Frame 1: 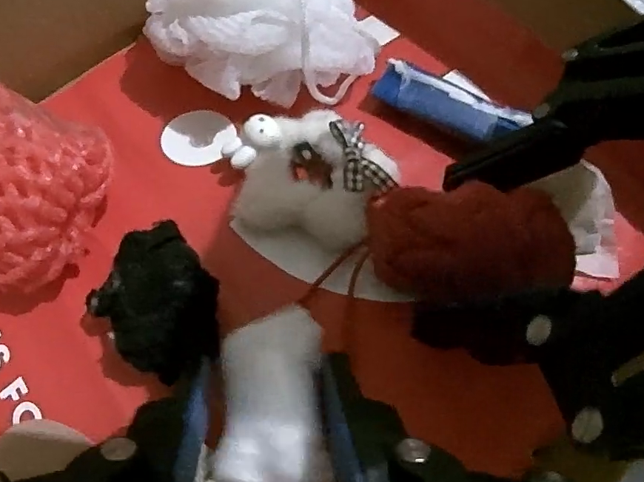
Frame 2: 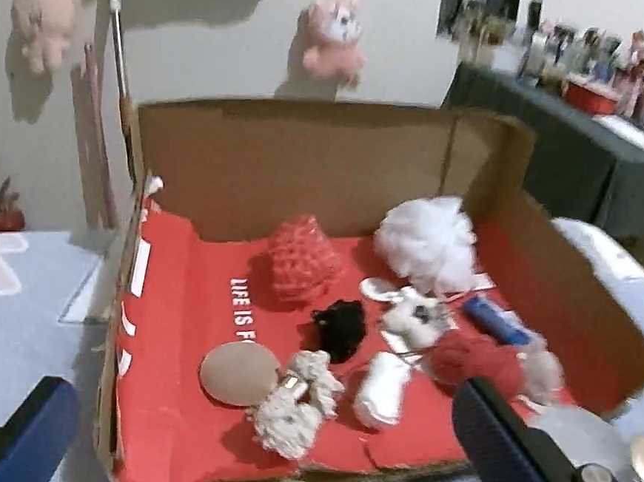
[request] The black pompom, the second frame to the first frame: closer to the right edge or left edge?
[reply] left edge
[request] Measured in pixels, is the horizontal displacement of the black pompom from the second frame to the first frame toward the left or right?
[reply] left
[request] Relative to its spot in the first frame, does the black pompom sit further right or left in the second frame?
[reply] right
